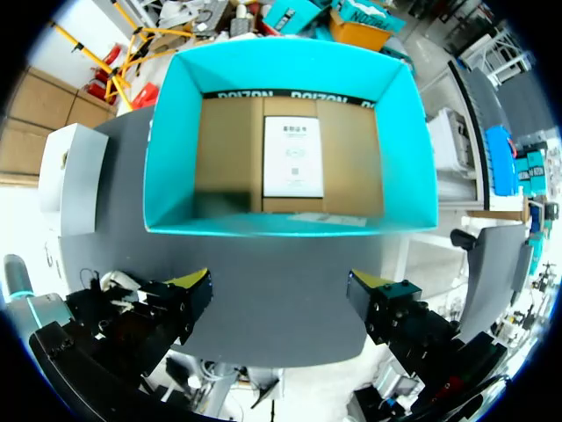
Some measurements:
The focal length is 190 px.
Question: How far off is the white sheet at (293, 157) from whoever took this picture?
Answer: approximately 347 millimetres

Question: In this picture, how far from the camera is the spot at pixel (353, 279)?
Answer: approximately 95 millimetres

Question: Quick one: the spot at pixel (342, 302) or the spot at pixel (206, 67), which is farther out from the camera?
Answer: the spot at pixel (342, 302)

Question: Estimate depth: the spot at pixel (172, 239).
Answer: approximately 346 millimetres

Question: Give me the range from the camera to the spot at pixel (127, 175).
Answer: approximately 344 millimetres

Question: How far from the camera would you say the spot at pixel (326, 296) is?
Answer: approximately 352 millimetres

